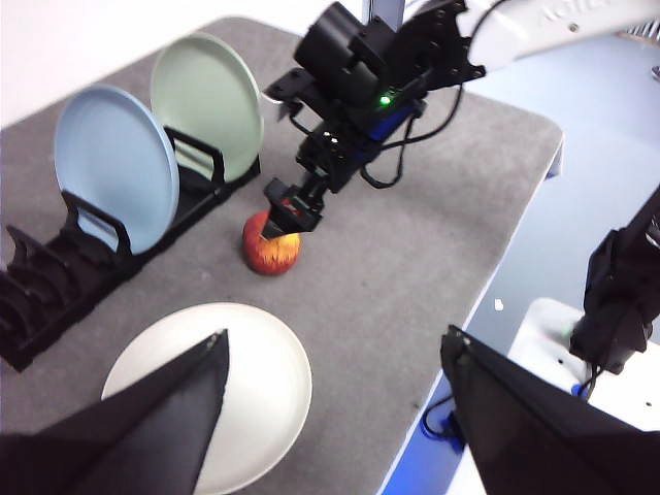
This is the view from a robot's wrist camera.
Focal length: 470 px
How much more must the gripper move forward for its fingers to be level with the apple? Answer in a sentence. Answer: For the fingertips to be even with the apple, the arm must advance 40.0 centimeters.
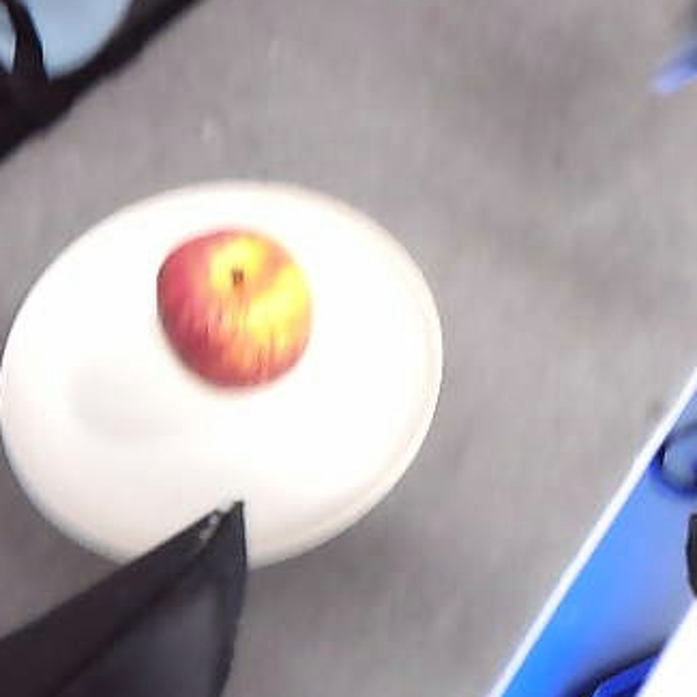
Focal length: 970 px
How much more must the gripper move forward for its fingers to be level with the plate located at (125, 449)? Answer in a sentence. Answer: For the fingertips to be even with the plate located at (125, 449), the arm must advance 28.9 centimeters.
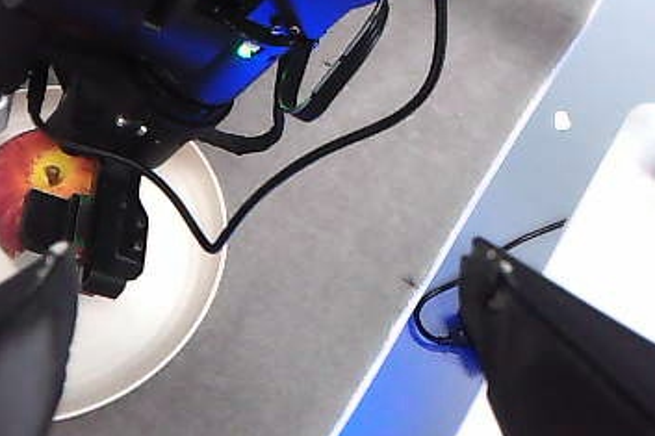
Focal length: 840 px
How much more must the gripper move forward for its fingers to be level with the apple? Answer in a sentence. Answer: For the fingertips to be even with the apple, the arm must advance 28.2 centimeters.
